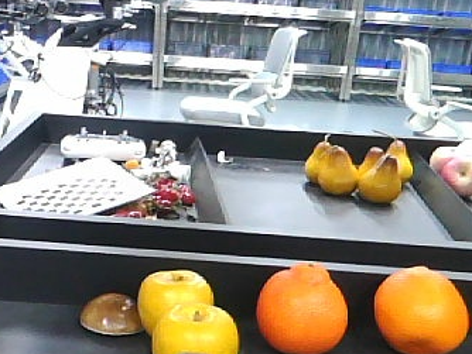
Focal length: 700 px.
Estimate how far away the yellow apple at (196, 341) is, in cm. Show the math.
Real span ≈ 8.0 cm
Opposite edges: (153, 341), (238, 341)
Span in the image = 238 - 153 = 85 px
Distance = focal length · real span / span in the image = 700 · 8.0 / 85 = 65.9 cm
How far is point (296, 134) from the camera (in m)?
1.584
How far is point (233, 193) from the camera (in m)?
1.305
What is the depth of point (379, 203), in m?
1.305
